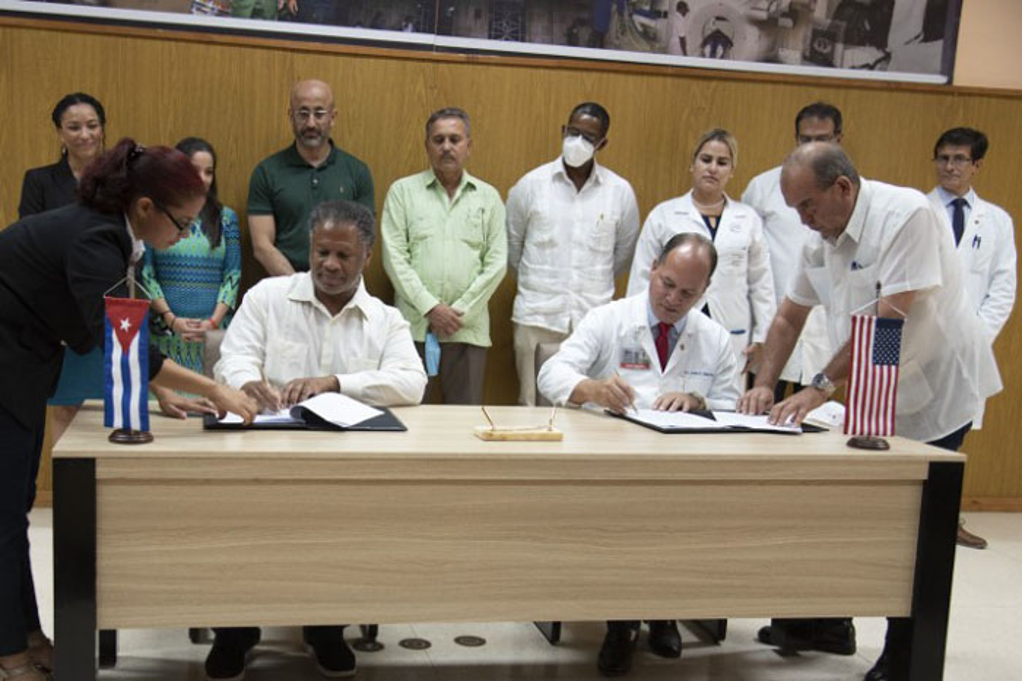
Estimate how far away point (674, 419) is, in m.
2.830
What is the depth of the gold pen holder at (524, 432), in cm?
245.9
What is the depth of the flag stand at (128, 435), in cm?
219.3
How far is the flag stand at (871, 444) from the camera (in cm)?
262.7
